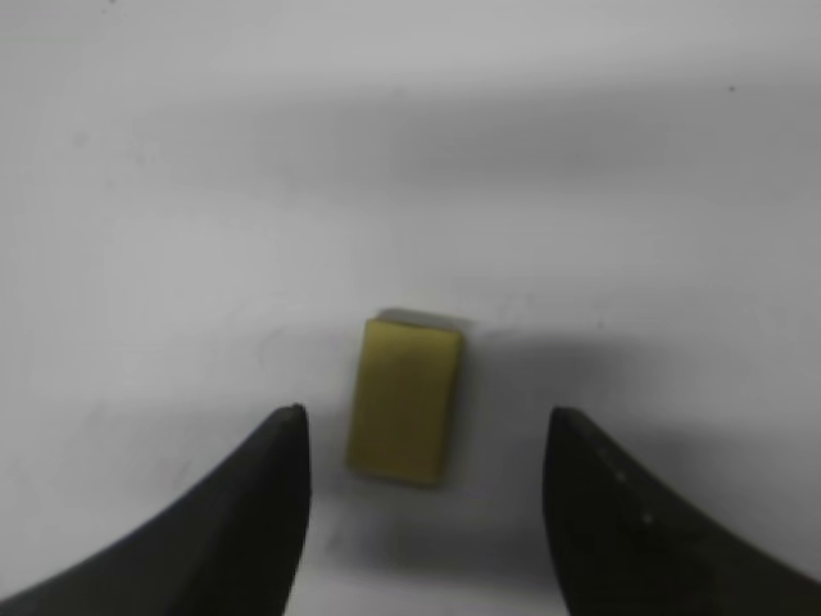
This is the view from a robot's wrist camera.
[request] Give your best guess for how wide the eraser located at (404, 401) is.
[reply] ~2.2 centimeters
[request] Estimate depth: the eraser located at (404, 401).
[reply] ~13.4 centimeters
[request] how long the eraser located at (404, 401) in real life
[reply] ~3.7 centimeters
